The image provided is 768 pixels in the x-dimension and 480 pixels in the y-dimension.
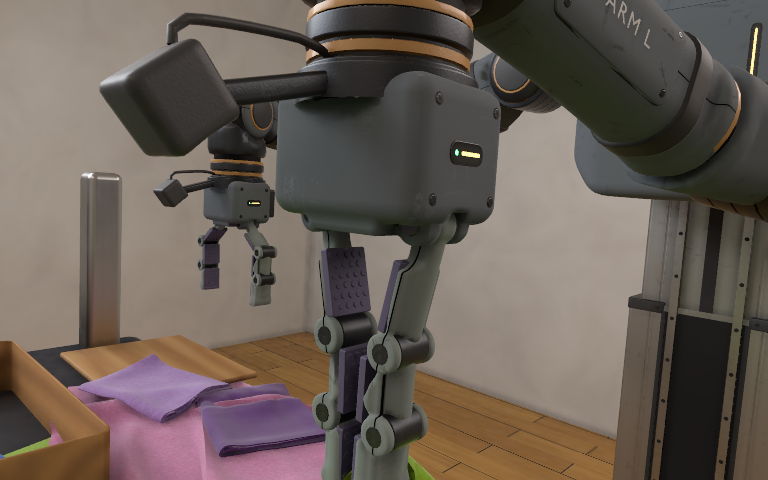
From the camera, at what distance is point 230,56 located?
3363 millimetres

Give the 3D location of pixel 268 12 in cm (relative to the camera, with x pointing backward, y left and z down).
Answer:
(-352.6, 75.4, -148.5)

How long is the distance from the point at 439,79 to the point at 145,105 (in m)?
0.088

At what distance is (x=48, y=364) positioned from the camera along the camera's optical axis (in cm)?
75.0

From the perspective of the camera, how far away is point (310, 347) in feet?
11.940

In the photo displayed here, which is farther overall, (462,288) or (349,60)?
(462,288)

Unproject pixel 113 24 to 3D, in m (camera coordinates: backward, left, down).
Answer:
(-2.857, 1.431, -1.140)

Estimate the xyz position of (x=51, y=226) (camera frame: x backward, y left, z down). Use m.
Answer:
(-2.745, 1.690, -0.069)

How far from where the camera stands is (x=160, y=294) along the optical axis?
3197mm

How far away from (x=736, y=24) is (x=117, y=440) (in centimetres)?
74.4

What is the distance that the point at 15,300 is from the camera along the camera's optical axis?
8.744 feet

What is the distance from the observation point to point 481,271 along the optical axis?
2.972 meters

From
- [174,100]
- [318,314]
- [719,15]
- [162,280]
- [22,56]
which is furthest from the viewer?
[318,314]

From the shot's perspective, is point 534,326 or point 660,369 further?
point 534,326

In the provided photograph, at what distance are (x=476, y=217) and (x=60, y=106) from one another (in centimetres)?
309.3

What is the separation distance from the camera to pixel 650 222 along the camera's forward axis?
78.5 cm

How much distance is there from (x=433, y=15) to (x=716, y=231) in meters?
0.698

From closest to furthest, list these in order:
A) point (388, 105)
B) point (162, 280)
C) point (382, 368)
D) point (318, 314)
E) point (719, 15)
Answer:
1. point (388, 105)
2. point (382, 368)
3. point (719, 15)
4. point (162, 280)
5. point (318, 314)

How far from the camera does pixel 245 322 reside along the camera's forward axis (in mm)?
3647

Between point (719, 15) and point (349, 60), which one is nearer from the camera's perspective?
point (349, 60)

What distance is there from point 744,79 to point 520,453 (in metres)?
2.267

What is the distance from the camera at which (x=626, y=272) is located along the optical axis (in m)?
2.443

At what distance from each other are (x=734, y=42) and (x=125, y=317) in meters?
3.172
